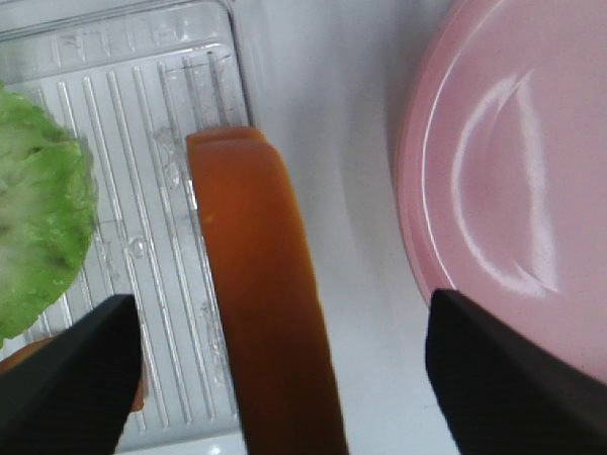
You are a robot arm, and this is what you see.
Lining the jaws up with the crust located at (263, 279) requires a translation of 0.1 in left and 1.1 in up.
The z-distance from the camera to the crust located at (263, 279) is 3.4 in.
